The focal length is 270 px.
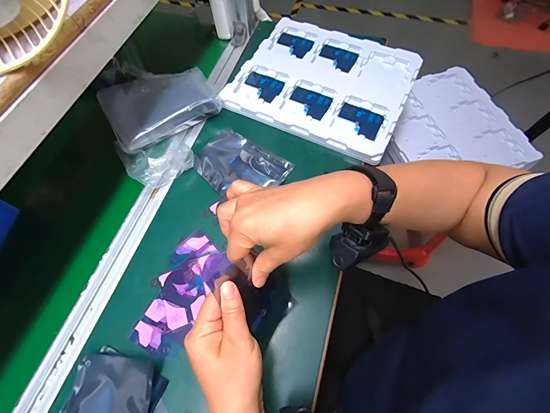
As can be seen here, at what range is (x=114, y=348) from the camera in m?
0.340

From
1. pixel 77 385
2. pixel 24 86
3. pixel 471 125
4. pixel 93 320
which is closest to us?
pixel 24 86

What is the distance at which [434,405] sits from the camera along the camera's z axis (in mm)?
200

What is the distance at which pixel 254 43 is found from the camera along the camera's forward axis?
0.593 metres

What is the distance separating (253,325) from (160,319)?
5.42 inches

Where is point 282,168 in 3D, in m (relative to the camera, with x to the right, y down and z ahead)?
(0.012, -0.064, 0.454)

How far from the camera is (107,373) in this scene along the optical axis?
12.69 inches

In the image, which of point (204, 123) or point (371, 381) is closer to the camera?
point (371, 381)

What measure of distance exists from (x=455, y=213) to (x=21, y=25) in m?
0.464

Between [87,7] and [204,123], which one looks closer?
[87,7]

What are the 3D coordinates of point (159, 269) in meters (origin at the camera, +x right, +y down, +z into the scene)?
(-0.165, 0.090, 0.389)

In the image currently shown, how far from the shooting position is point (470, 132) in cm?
65.0

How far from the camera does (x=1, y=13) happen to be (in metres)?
0.230

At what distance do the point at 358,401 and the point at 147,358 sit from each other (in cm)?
25.9

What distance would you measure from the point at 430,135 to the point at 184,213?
1.974ft

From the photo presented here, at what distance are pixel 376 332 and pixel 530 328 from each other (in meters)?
0.277

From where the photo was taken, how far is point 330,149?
470 mm

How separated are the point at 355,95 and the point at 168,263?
0.435m

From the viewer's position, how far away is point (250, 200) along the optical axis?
0.809 ft

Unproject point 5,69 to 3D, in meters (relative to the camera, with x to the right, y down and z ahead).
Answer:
(-0.240, -0.122, 0.242)

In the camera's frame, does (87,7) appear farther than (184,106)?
No

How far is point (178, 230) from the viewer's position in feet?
1.376

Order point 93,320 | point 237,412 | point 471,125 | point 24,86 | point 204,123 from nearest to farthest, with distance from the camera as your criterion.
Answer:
point 237,412 → point 24,86 → point 93,320 → point 204,123 → point 471,125
